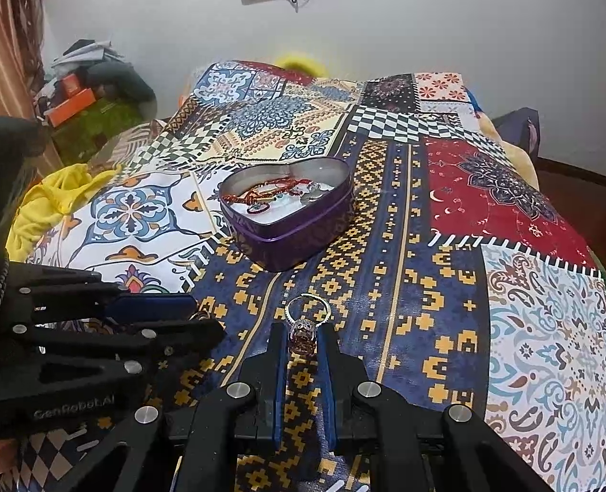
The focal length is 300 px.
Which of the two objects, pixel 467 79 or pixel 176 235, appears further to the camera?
pixel 467 79

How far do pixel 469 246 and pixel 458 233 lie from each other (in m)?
0.015

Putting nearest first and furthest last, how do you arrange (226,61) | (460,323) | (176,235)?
(460,323) < (176,235) < (226,61)

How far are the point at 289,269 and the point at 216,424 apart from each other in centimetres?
12.8

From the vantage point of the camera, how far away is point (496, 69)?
1017mm

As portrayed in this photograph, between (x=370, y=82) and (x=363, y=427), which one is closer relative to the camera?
(x=363, y=427)

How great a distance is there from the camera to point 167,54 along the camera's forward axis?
1295mm

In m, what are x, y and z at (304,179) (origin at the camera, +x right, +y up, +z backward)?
(0.002, 0.053, -0.228)

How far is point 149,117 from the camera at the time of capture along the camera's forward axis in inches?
63.14

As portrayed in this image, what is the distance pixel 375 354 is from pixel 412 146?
228 millimetres

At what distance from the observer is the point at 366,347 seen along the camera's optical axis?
13.5 centimetres

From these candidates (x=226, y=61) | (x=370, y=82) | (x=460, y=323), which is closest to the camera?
(x=460, y=323)

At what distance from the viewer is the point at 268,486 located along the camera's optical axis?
90 mm

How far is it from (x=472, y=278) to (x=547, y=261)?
7.6 centimetres

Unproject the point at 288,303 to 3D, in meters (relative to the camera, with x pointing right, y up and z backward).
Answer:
(-0.008, -0.032, -0.164)

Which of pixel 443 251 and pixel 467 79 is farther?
pixel 467 79

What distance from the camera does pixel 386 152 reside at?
27.1cm

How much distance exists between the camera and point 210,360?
145 millimetres

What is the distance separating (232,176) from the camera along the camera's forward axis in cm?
23.4

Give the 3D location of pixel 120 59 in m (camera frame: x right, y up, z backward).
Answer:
(-1.087, 1.150, -1.260)

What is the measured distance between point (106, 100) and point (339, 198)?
69.24 inches

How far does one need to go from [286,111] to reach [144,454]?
1.267 ft

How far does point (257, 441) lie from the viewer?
60 mm
